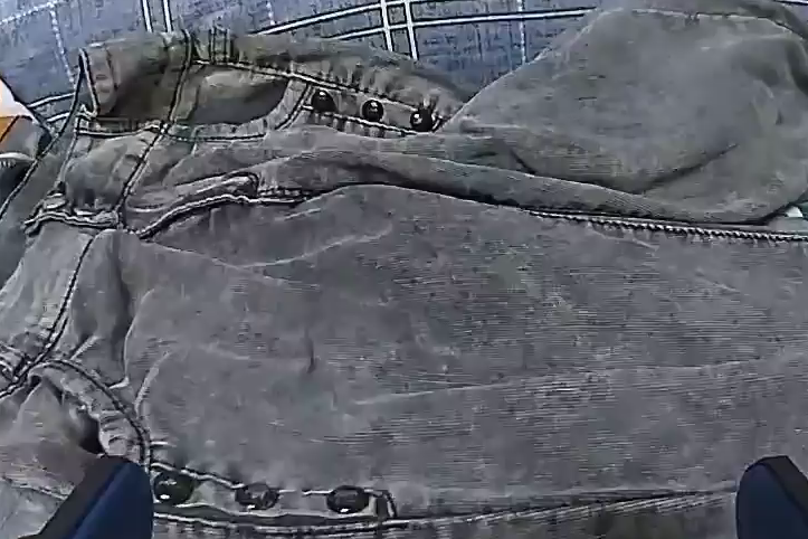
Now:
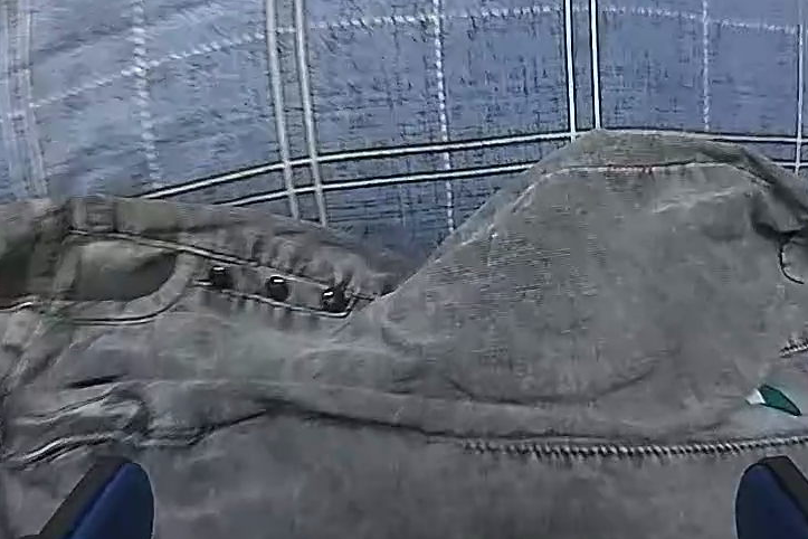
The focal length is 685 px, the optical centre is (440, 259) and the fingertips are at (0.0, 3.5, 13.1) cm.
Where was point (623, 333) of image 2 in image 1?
[670, 136]
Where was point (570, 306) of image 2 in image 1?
[624, 113]
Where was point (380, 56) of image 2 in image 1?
out of view
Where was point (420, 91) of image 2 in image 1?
out of view
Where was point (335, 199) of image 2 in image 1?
[424, 34]
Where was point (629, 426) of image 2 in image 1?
[675, 209]
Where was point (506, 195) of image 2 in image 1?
[570, 32]
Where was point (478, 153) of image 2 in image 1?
out of view
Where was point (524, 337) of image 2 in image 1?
[583, 132]
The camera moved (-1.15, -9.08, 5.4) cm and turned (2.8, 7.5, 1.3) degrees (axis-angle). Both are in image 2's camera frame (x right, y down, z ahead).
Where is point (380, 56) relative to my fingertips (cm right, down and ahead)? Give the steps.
Same point in image 1: out of view, so can't triangulate
Depth by eye ≈ 35.5 cm
Right of the camera ≈ -3.2 cm
Down from the camera ≈ -10.8 cm
Offset = (right, down, depth) − fingertips = (-3.2, -10.8, 35.5) − (0.0, 3.5, 13.1) = (-3.2, -14.3, 22.4) cm
Is that point where the fingertips would close? no
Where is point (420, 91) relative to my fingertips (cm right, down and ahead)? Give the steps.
Same point in image 1: out of view, so can't triangulate
Depth by eye ≈ 36.5 cm
Right of the camera ≈ -1.1 cm
Down from the camera ≈ -9.1 cm
Offset = (right, down, depth) − fingertips = (-1.1, -9.1, 36.5) − (0.0, 3.5, 13.1) = (-1.1, -12.6, 23.4) cm
Is that point where the fingertips would close? no
